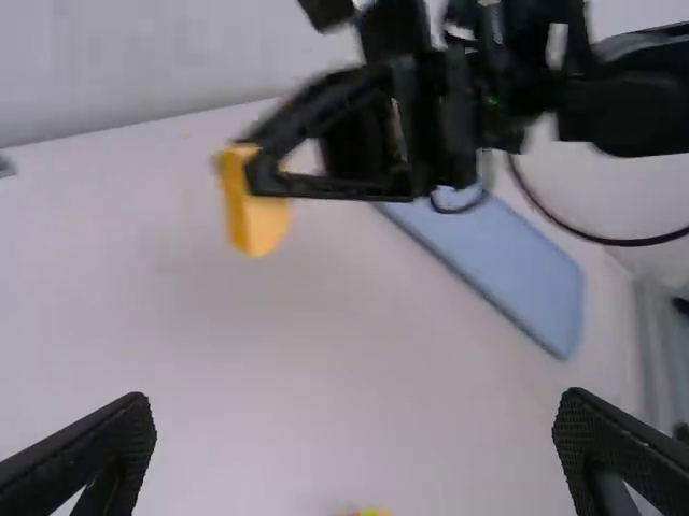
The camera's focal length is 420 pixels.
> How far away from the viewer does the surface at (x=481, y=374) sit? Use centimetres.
Looks like 44.5 cm.
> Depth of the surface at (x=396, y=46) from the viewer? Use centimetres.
It's about 20.8 cm away.
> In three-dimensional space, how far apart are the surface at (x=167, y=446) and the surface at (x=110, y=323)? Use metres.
Estimated: 0.099 m.
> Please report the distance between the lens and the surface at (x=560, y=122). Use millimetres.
About 233 mm from the camera.
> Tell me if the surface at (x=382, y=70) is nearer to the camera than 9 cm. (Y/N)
N
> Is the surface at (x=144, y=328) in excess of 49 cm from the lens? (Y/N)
N
